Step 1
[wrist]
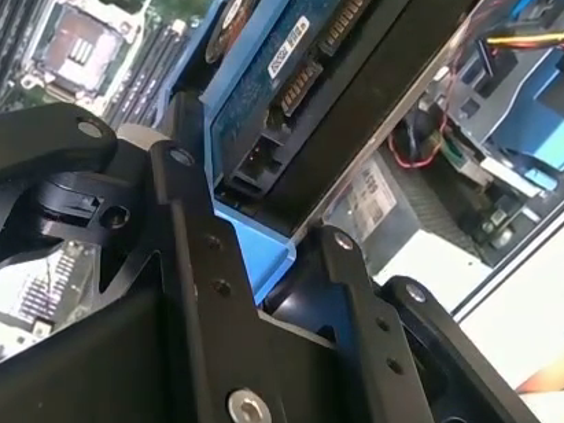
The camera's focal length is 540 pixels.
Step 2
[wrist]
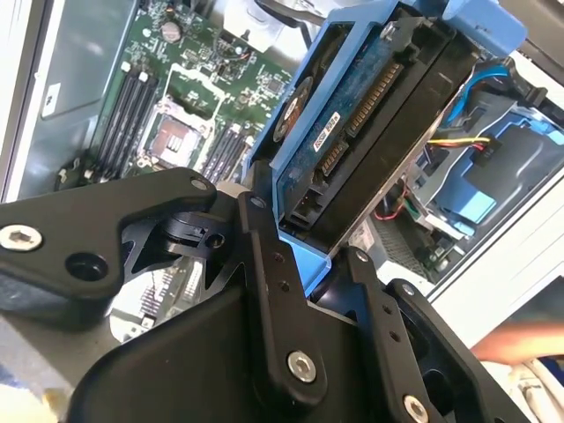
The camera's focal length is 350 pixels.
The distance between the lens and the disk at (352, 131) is 0.11 meters.
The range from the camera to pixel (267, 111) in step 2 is 0.41 meters.
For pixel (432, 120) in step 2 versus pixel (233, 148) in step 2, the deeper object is pixel (233, 148) in step 2.
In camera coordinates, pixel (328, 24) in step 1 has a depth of 0.11 meters.
